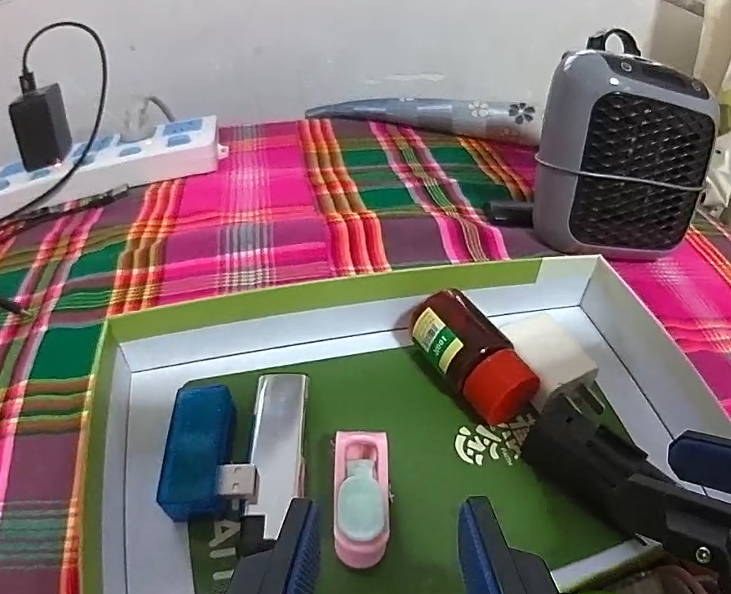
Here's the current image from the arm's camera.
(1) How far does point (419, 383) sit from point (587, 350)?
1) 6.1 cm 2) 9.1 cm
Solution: 2
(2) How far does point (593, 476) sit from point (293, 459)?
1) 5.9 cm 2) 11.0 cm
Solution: 2
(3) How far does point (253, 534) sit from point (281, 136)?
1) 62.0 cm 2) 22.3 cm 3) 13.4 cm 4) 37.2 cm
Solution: 4
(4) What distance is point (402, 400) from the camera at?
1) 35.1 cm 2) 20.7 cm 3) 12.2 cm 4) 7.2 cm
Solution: 2
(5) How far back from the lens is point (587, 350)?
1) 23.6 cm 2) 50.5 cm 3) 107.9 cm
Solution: 1
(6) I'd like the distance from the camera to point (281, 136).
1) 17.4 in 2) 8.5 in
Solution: 1
